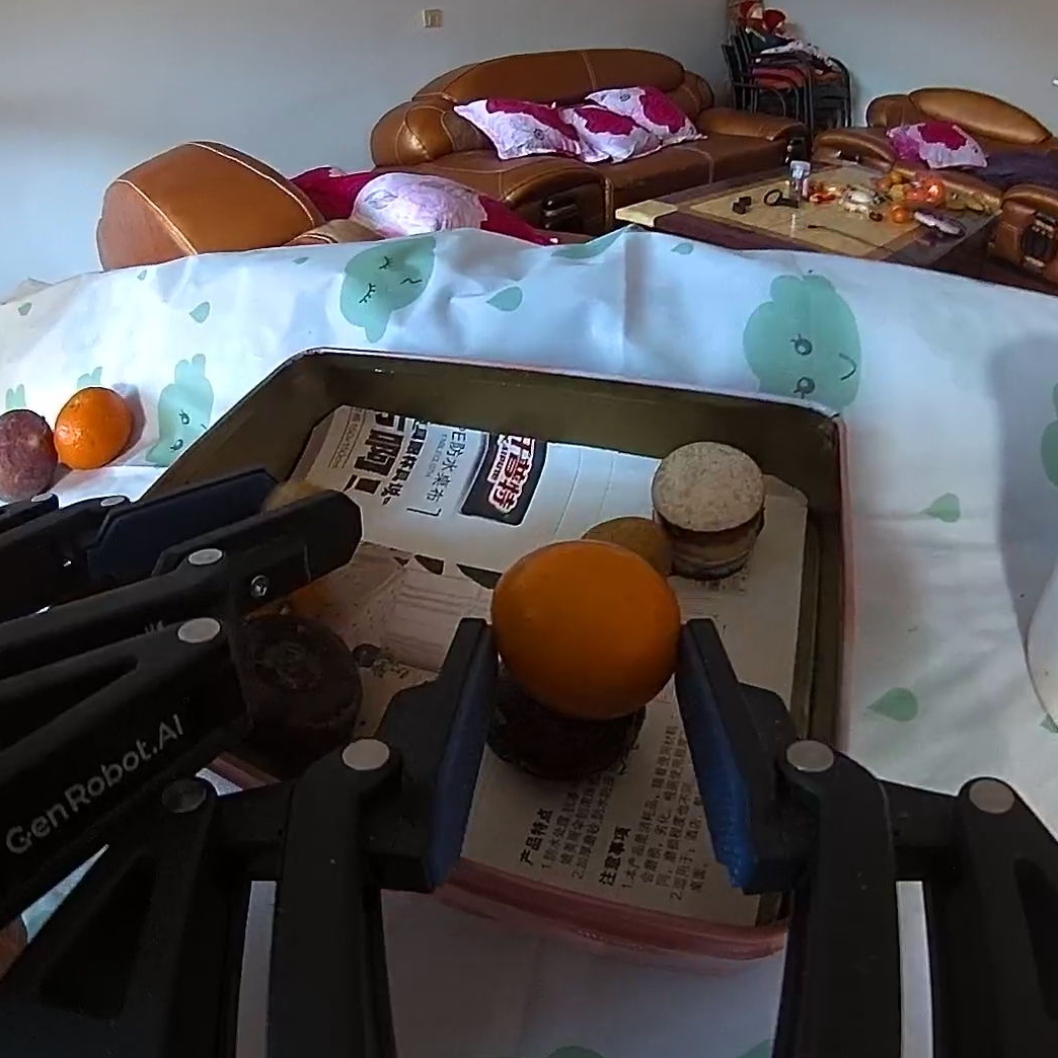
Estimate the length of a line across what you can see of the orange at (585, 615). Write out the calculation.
Physical size: about 3.4 cm
Edges: (571, 715), (596, 541)
Size in the image = sqrt((596 - 571)^2 + (715 - 541)^2) = 176 px
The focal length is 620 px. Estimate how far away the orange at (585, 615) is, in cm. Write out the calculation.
Distance = focal length * physical size / size in the image = 620 * 3.4 / 176 = 12.0 cm
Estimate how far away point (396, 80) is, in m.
2.252
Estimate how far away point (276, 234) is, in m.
1.037
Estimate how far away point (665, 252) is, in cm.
24.2
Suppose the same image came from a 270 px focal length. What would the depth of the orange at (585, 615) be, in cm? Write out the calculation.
Distance = focal length * physical size / size in the image = 270 * 3.4 / 176 = 5.2 cm
